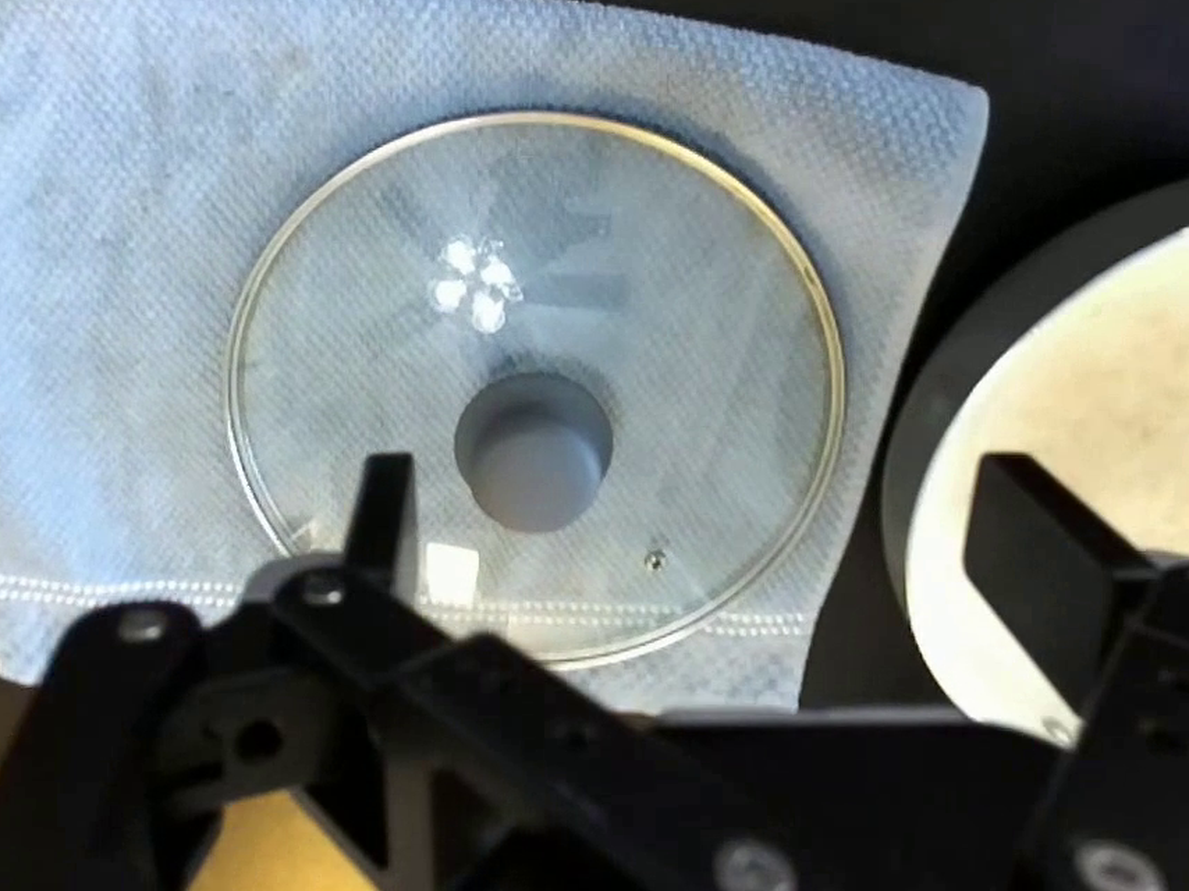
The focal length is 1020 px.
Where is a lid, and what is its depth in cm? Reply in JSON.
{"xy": [533, 313], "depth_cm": 42.1}
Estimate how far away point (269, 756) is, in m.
0.116
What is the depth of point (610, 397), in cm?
43.5
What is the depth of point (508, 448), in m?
0.378
